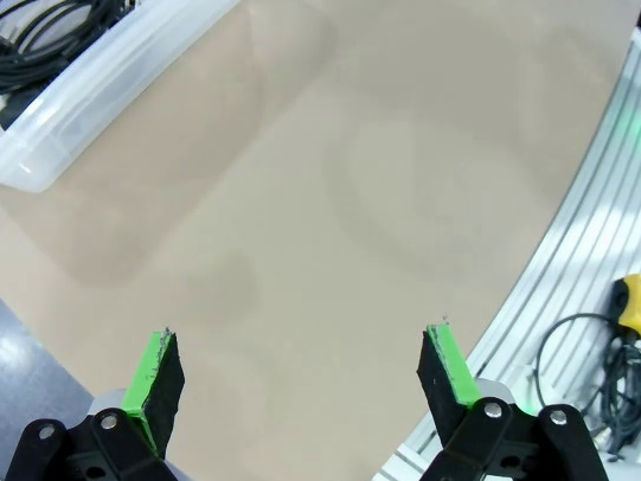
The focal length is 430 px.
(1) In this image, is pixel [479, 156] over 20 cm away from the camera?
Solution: Yes
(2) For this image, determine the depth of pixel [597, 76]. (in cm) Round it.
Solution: 45 cm
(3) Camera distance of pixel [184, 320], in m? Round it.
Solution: 0.33 m
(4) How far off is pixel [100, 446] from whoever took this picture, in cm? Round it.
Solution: 8 cm
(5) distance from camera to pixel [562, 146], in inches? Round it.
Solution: 16 in
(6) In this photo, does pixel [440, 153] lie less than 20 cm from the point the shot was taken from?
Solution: No
